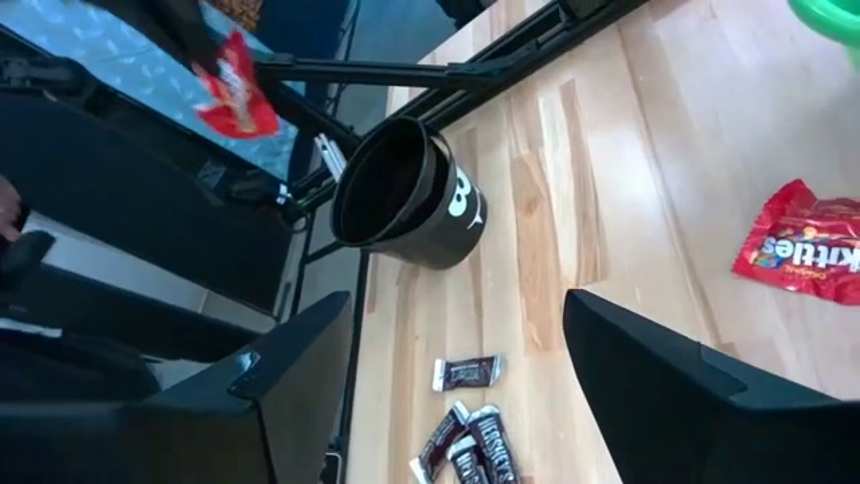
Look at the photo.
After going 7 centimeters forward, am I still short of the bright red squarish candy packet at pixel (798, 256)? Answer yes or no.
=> Yes.
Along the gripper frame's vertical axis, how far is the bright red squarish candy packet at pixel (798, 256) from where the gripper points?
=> The gripper should go 4.6 centimeters down.
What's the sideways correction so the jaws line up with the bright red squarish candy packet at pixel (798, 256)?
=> Something like 21.5 centimeters to the right.
